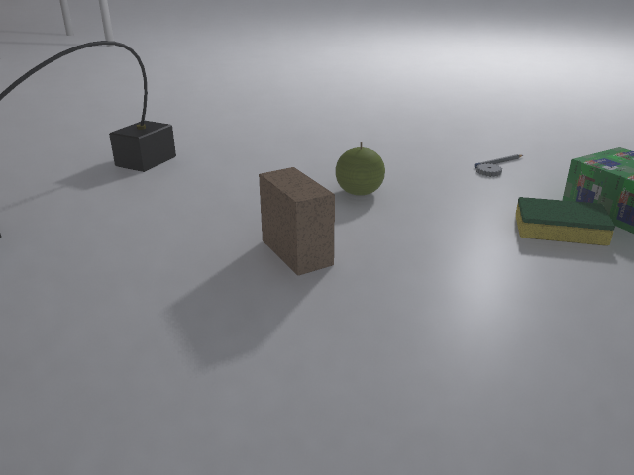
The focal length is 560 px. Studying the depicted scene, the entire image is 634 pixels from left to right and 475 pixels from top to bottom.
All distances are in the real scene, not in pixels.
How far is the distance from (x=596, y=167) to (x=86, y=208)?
67.9cm

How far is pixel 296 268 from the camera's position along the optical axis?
23.66 inches

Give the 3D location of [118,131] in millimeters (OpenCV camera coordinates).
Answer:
(-316, -169, 882)

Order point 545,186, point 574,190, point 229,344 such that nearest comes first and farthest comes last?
point 229,344
point 574,190
point 545,186

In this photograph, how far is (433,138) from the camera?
3.391 ft

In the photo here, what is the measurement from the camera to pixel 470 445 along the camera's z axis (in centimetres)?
39.9

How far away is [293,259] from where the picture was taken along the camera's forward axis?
60.2 centimetres

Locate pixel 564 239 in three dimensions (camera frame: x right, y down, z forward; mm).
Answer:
(297, 3, 668)

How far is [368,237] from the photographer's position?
68.4cm

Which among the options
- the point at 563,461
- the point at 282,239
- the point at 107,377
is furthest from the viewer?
the point at 282,239

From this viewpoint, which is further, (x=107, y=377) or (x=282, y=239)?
(x=282, y=239)

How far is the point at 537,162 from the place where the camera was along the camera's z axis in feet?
3.002

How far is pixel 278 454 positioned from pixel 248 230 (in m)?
0.355

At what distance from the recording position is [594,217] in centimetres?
66.9

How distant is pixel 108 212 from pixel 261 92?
0.701m

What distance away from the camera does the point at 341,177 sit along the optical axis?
0.772m

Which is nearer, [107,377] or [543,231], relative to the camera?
[107,377]

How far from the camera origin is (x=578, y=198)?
0.748 metres

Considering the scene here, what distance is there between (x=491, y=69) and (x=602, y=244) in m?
1.068

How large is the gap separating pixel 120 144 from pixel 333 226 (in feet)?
1.476

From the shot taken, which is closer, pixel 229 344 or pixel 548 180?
pixel 229 344

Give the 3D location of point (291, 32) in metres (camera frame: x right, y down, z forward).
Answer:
(-0.104, -0.849, 2.294)

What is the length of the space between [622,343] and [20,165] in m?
0.890
